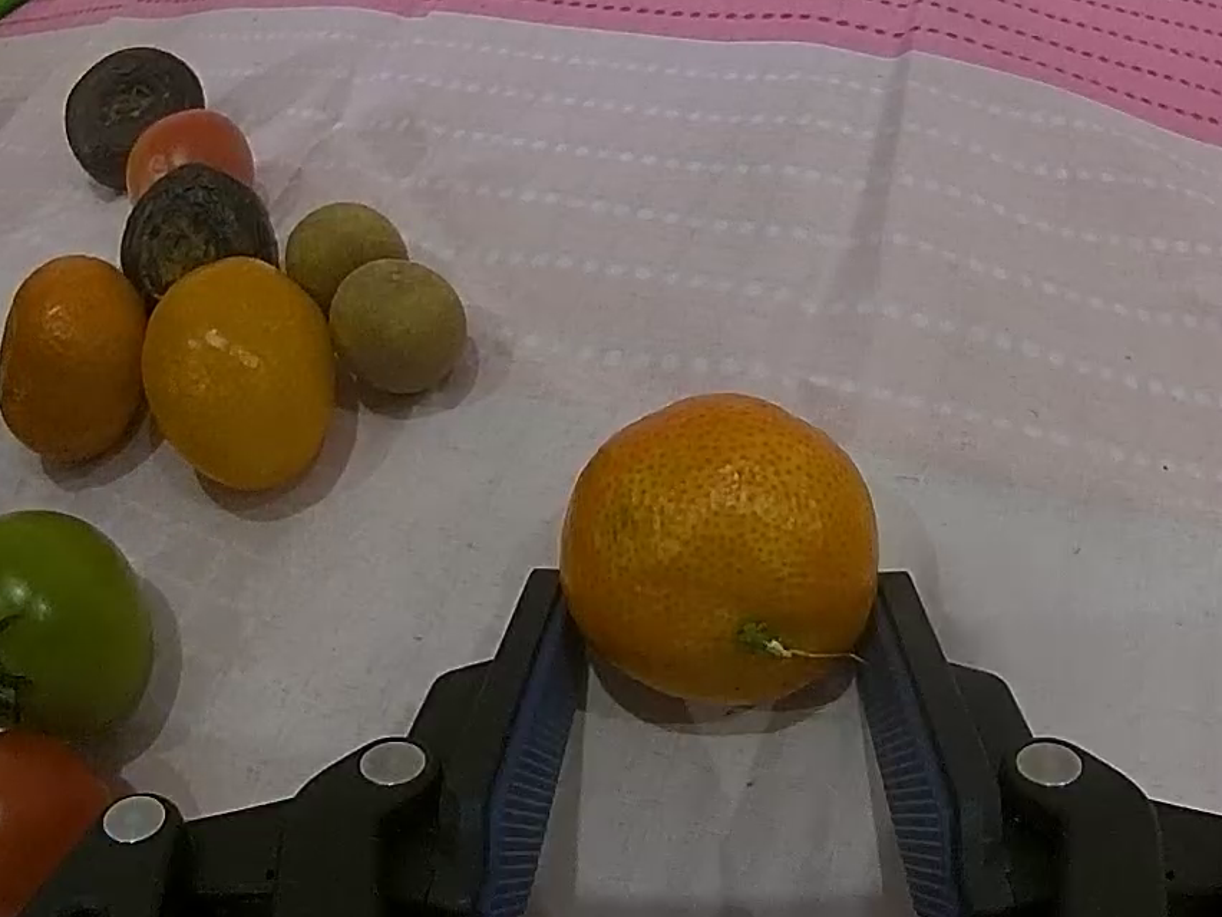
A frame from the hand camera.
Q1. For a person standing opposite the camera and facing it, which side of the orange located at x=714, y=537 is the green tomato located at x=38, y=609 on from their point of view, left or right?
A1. right

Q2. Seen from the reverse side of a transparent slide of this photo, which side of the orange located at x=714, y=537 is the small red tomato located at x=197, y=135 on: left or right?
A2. right

